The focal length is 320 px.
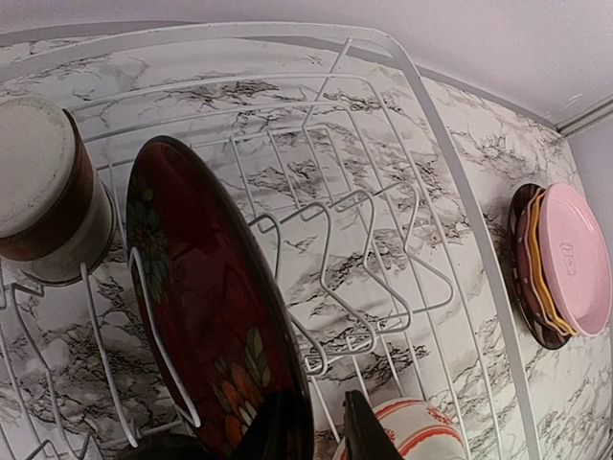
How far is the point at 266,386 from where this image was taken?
0.091m

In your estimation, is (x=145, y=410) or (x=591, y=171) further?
(x=591, y=171)

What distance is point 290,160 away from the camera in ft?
0.858

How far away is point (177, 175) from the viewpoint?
0.104 metres

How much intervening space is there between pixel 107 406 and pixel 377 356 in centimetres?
20.8

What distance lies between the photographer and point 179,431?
17.8cm

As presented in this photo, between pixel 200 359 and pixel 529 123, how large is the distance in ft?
2.022

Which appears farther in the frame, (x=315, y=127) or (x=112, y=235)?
(x=315, y=127)

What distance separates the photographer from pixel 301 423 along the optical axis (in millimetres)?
79

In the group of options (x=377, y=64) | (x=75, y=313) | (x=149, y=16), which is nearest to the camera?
(x=75, y=313)

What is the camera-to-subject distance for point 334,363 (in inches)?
9.17

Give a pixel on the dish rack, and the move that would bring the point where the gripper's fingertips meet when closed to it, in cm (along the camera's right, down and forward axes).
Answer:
(436,125), offset (7.3, -12.0, 8.2)

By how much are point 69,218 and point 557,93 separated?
716 millimetres

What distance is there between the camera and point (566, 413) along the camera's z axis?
343 mm

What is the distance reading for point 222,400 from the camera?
0.120 meters

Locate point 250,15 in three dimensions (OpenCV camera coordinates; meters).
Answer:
(-0.066, -0.235, 0.285)

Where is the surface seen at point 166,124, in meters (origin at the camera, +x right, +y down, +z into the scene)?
(-0.116, -0.089, 0.228)

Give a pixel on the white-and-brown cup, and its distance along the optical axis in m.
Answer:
(43, 187), 0.092 m

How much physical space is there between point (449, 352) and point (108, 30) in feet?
1.493

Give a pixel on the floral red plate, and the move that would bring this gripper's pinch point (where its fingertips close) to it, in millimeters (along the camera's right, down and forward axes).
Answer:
(206,307), offset (-40, -28, 18)
